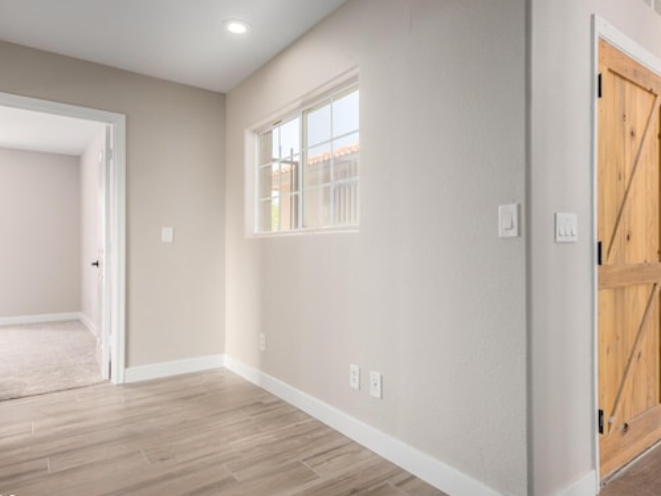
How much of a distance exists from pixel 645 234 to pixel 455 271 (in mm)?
1153

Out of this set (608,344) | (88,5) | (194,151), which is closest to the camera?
(608,344)

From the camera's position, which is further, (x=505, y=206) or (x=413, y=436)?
(x=413, y=436)

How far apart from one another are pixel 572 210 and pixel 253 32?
2290mm

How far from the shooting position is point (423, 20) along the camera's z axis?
79.4 inches

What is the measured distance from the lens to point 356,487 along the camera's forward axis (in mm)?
1973

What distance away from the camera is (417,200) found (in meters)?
2.04

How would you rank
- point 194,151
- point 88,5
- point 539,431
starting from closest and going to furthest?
point 539,431
point 88,5
point 194,151

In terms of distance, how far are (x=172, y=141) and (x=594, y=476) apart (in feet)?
12.0

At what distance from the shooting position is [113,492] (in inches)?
77.9

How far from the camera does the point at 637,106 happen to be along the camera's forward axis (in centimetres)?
212

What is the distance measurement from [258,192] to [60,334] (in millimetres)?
3684

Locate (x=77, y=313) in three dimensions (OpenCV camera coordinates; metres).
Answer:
(-3.85, 1.00, 6.80)

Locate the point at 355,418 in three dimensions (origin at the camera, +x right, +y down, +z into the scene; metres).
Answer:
(0.15, 0.96, 2.46)

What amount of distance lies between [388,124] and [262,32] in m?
1.28

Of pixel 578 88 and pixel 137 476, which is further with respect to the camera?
pixel 137 476

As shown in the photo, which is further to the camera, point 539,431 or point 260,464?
point 260,464

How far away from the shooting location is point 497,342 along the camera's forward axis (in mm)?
1678

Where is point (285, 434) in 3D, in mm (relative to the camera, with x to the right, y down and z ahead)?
(-258, 1082, 2553)

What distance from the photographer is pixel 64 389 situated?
3.43 meters

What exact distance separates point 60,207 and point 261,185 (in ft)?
15.2

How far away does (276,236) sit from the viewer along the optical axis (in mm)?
3226

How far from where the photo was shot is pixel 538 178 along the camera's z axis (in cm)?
159
